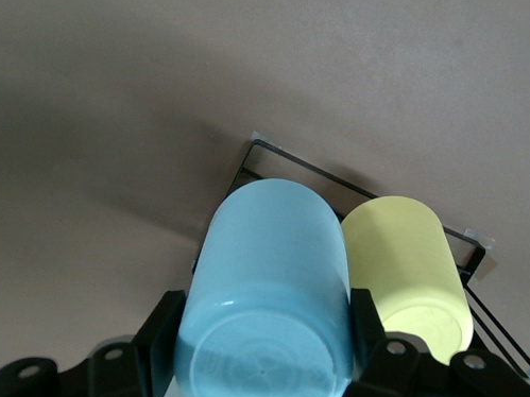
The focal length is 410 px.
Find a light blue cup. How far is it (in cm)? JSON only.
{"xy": [263, 333], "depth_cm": 11.9}
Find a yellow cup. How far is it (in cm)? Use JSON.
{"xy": [400, 259], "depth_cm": 22.6}
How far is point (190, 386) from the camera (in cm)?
12.2
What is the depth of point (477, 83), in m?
0.34
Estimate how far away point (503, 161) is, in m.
0.36
